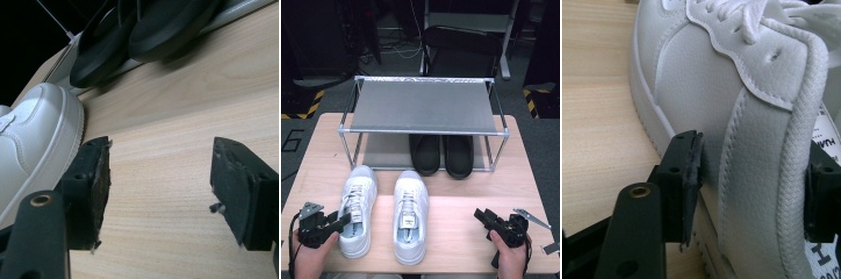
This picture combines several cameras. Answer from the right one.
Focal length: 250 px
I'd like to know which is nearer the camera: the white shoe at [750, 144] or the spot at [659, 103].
The white shoe at [750, 144]

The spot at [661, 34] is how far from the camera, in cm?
13.0 cm

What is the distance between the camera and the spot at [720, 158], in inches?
3.4 in

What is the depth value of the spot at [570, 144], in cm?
15.3 cm

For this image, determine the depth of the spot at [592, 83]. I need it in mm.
179 mm

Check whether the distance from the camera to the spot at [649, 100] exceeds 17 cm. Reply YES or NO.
NO

